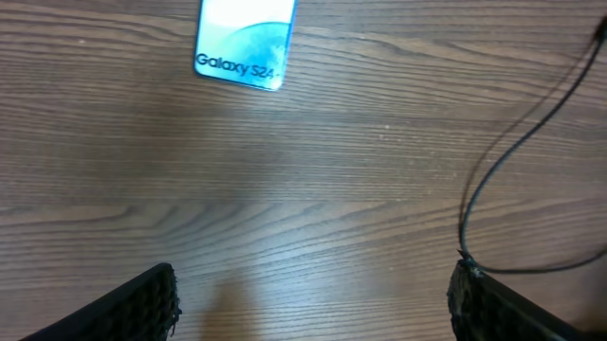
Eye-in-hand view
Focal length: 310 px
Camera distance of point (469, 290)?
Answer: About 8.4 centimetres.
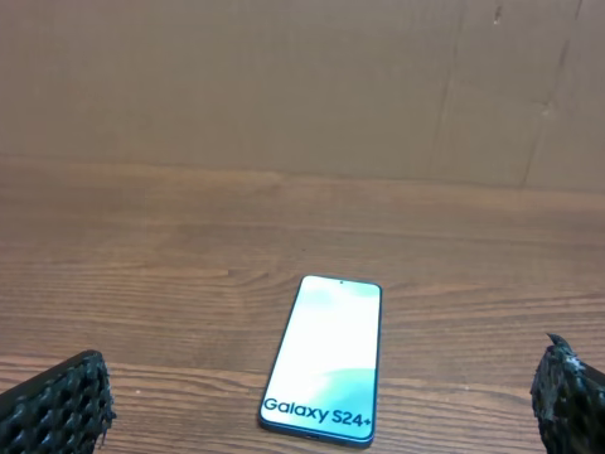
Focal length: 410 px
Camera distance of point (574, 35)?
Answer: About 51.3 centimetres.
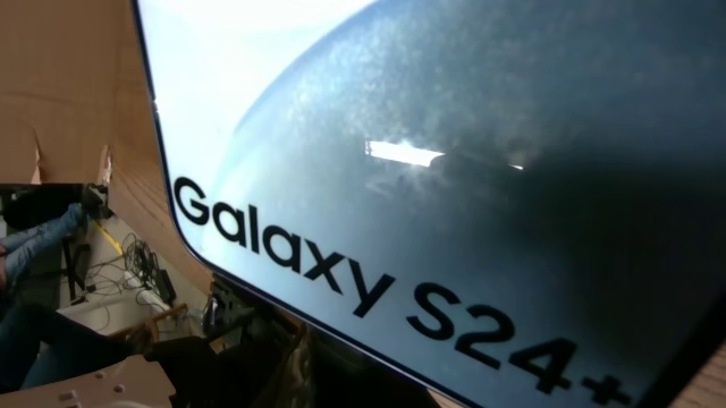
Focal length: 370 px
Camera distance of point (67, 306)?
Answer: About 310.5 centimetres.
